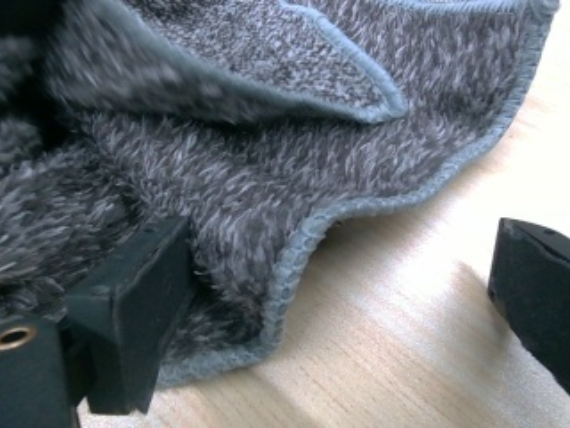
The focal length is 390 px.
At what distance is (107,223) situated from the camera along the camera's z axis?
9.7 cm

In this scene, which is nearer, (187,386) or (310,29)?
(187,386)

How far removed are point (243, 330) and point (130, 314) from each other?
0.028m

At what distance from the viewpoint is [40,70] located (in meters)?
0.092

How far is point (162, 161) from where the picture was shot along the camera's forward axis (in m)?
0.094

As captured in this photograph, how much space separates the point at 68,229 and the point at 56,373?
50mm

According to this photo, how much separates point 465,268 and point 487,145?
0.110 feet

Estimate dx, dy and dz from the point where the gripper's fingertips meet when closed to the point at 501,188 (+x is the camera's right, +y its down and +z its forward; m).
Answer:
(0.051, -0.014, 0.003)

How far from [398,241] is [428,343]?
0.093ft

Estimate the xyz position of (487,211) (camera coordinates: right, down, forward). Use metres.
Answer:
(0.060, -0.001, 0.111)

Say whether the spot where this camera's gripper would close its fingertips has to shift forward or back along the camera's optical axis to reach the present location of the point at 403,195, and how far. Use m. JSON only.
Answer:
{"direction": "back", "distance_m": 0.026}

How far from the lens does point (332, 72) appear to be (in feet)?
0.384

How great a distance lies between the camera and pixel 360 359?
95 millimetres

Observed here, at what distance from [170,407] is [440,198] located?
92 millimetres

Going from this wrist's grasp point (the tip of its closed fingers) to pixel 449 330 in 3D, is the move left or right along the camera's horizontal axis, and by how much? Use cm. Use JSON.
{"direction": "right", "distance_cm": 2.7}

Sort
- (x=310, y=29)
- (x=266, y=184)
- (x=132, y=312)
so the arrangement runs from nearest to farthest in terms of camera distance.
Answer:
(x=132, y=312) < (x=266, y=184) < (x=310, y=29)

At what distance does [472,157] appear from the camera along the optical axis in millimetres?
94

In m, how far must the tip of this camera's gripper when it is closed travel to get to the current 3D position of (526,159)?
0.066

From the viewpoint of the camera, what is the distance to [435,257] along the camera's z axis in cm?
10.6

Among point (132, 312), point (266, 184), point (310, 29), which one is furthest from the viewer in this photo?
point (310, 29)

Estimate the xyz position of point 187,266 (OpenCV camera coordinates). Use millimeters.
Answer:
(-21, 11, 86)

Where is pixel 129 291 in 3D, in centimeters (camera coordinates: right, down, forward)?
(-2.5, 1.2, 6.3)

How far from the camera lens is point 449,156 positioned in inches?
3.70

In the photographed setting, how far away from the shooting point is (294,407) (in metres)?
0.091

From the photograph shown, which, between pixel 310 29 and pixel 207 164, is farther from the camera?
pixel 310 29

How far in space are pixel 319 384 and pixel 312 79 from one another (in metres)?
0.084
